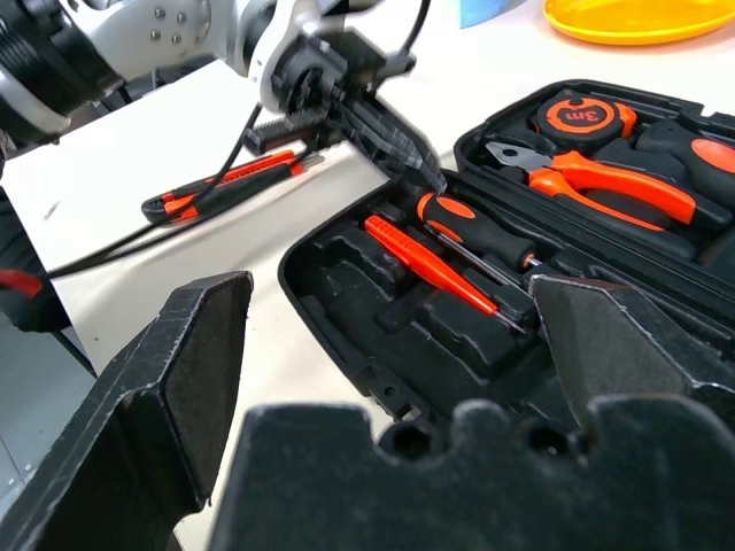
From where the camera sits, does the slim orange tester screwdriver at column 432, row 268 lie nearer than the orange-and-black utility knife at column 224, row 184? -> yes
Can you tell how far point column 26, row 91 is from the camera? -> around 0.229 m
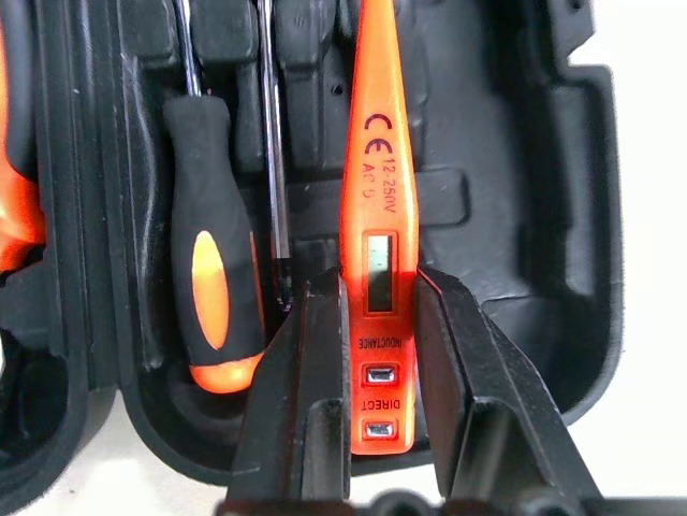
From where the camera sits, does the slim orange tester screwdriver at column 374, row 192 lie nearer than the black-and-orange-handled screwdriver at column 214, row 290? -> yes
Can you tell how far point column 192, row 375 is from the camera? -> around 0.119 m
